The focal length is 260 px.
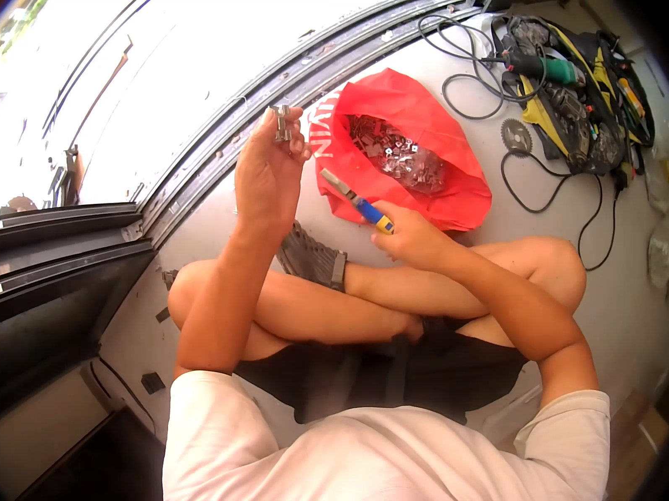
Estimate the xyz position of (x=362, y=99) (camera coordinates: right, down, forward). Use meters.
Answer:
(0.052, -0.265, 0.396)

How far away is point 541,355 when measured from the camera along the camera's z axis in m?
0.24

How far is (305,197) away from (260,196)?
0.31 metres

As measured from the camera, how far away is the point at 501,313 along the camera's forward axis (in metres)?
0.28

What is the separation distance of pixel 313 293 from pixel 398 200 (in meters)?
0.21

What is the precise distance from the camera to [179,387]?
0.814 feet

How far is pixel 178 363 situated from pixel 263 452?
16.2 centimetres

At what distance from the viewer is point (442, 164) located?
479mm

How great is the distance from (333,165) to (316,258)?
177mm

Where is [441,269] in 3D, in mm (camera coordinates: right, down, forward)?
(132, 23, 298)

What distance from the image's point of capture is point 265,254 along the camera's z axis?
284 mm

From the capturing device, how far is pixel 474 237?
1.674 ft

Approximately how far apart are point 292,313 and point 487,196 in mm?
428

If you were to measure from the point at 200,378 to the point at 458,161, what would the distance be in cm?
54.4

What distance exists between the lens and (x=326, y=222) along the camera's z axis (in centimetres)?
55.9

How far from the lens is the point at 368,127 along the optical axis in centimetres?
50.9

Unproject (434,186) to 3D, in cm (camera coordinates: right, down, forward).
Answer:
(20.8, -13.3, 49.5)

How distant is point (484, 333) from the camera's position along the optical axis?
364 millimetres
